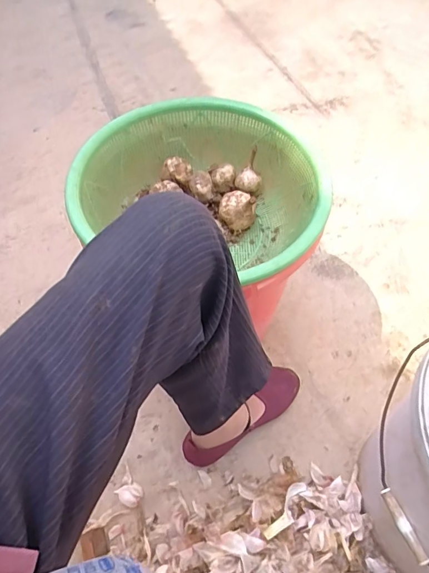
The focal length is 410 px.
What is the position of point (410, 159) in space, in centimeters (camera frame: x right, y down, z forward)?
(54.7, -35.3, 114.3)

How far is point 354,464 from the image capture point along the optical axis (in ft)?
2.23

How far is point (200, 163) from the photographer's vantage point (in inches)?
28.71

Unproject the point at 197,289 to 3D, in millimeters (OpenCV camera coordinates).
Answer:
(-14, 2, 330)

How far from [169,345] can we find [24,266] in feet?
2.35

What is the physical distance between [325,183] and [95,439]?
44.0cm

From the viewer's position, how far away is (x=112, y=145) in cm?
64.0

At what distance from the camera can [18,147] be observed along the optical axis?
117.5cm

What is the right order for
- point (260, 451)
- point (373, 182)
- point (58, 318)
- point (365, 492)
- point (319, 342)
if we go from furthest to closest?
point (373, 182) → point (319, 342) → point (260, 451) → point (365, 492) → point (58, 318)

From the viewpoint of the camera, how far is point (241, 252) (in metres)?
0.65

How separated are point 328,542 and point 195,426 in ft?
0.80

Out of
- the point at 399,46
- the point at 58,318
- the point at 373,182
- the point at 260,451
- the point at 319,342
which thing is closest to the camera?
the point at 58,318

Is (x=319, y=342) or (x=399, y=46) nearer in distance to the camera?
(x=319, y=342)

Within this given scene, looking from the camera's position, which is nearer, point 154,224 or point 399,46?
point 154,224

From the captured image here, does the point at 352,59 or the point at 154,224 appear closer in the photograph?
the point at 154,224

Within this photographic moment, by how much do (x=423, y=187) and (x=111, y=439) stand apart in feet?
3.48

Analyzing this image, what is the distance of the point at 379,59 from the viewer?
4.814 feet

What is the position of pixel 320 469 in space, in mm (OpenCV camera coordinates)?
(177, 305, 681)

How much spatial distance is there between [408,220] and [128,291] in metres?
0.92

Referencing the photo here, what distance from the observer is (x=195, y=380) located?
1.473ft

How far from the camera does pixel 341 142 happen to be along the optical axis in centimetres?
118.5

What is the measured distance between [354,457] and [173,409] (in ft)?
1.06

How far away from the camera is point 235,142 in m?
0.70
